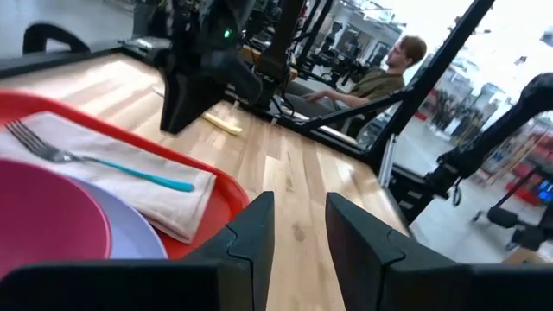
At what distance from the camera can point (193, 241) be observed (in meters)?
0.310

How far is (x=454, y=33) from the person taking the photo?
66.1 cm

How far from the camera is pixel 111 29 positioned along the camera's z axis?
3495 mm

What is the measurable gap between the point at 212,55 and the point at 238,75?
33 mm

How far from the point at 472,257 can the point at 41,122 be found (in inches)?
132.42

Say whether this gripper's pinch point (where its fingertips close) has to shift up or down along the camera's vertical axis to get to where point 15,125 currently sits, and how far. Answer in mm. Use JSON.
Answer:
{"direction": "up", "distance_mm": 55}

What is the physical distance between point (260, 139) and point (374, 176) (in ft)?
1.143

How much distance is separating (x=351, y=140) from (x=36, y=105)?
2.482 ft

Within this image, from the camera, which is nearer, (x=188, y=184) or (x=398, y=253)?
(x=398, y=253)

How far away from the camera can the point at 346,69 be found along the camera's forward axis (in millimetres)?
1907

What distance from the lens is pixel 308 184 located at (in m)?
0.561

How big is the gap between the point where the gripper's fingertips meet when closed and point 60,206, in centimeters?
18.7

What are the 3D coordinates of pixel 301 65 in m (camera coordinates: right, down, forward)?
(0.160, -0.651, 1.963)

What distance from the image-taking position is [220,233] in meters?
0.071

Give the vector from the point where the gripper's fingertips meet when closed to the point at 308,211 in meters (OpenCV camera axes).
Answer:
(0.040, 0.072, 0.367)

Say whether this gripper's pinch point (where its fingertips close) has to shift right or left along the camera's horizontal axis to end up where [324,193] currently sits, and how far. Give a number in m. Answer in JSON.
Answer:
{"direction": "right", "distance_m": 0.082}

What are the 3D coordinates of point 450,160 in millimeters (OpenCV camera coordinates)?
(525, 7, 845)

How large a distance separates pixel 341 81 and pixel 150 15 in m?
1.812

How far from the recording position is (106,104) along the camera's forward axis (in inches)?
18.64

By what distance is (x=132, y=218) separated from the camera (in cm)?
26.2

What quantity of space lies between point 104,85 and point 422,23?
3.987 metres

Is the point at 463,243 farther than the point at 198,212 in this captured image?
Yes

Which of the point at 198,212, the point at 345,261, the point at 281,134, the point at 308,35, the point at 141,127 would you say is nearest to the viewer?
the point at 345,261

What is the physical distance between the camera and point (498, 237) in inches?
137.90

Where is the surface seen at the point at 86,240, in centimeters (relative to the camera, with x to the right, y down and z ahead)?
(-12.9, 5.6, 18.7)

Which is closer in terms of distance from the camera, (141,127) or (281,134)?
(141,127)

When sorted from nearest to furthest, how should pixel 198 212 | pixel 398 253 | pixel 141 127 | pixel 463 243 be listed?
pixel 398 253 → pixel 198 212 → pixel 141 127 → pixel 463 243
